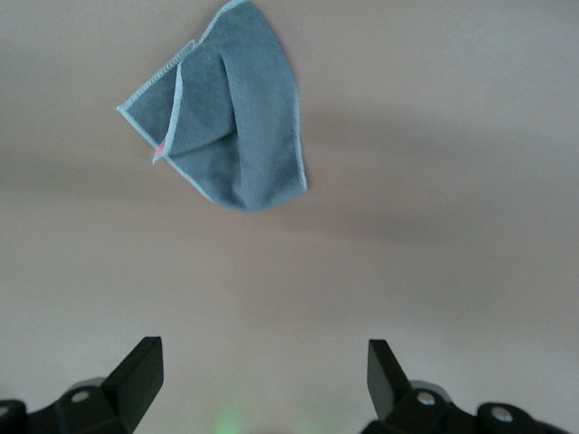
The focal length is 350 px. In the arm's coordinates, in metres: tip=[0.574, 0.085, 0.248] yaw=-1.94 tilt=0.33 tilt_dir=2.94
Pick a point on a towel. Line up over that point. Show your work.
Towel: pixel (218, 112)
Spot straight below the gripper: (266, 181)
Offset right in the picture ≈ -0.042 m
Offset up in the picture ≈ 0.074 m
Picture right, in the arm's axes = (cos(yaw), sin(yaw)) = (cos(-1.94), sin(-1.94)) = (-0.361, -0.933)
Picture up, in the arm's axes = (-sin(yaw), cos(yaw)) = (0.933, -0.361)
Move = offset right × picture right + offset up × picture up = -0.042 × (-0.361, -0.933) + 0.074 × (0.933, -0.361) = (0.084, 0.012) m
New position = tip + move = (0.574, 0.085) + (0.084, 0.012) = (0.658, 0.097) m
Distance to move = √(0.084² + 0.012²) = 0.085 m
Already lined up (within 0.02 m)? 0.085 ≥ 0.02, so no
